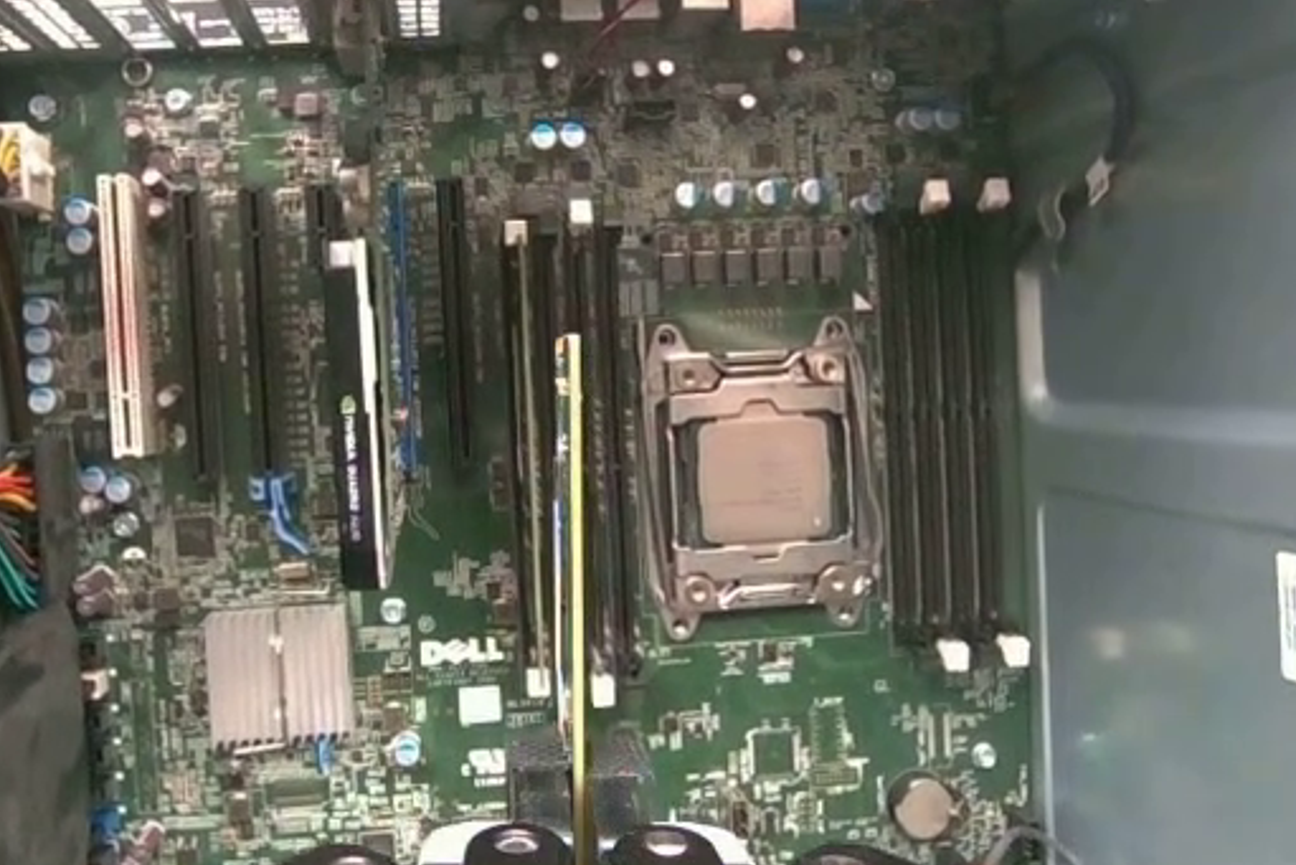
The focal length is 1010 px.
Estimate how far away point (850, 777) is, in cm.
33.4
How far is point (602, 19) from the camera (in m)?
0.313
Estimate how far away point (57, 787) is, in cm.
27.1
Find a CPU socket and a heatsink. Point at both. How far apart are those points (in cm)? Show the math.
CPU socket: at (762, 478), depth ≈ 32.3 cm
Heatsink: at (277, 670), depth ≈ 31.2 cm
Difference across the image ≈ 16.4 cm
Depth difference = 32.3 − 31.2 = 1.1 cm
Distance = √(difference across the image² + depth difference²) = √(16.4² + 1.1²) = 16.4 cm
